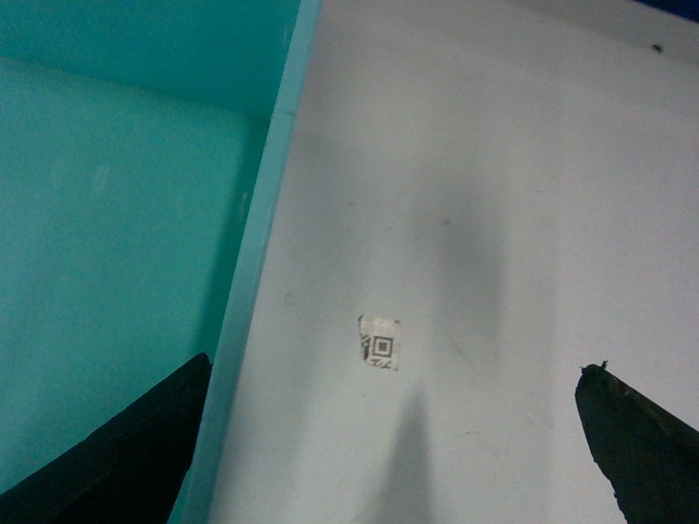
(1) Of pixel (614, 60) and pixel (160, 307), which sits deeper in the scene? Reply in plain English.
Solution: It would be pixel (614, 60).
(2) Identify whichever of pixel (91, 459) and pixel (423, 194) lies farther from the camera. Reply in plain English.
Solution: The more distant is pixel (423, 194).
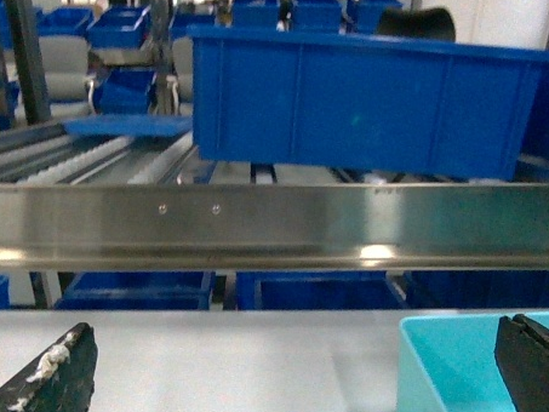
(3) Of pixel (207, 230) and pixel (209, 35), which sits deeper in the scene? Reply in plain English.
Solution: It would be pixel (209, 35).
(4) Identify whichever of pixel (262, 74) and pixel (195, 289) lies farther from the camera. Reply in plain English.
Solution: The more distant is pixel (195, 289).
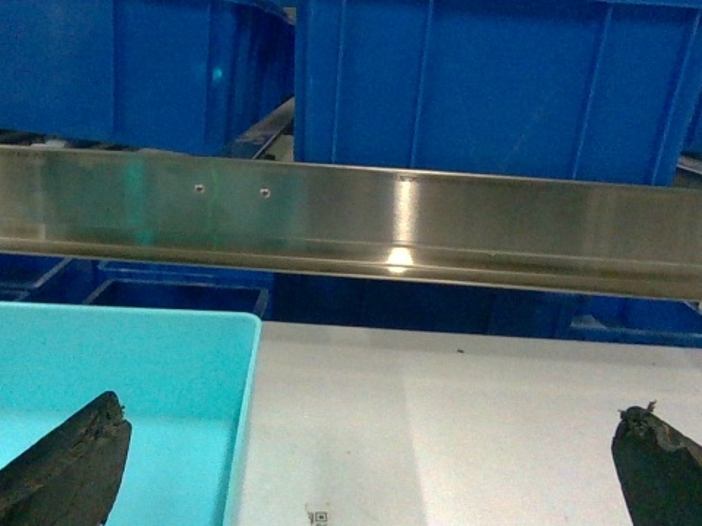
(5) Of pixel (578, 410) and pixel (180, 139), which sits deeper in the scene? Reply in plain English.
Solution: It would be pixel (180, 139).
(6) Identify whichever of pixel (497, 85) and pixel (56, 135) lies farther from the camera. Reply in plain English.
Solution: The more distant is pixel (56, 135).
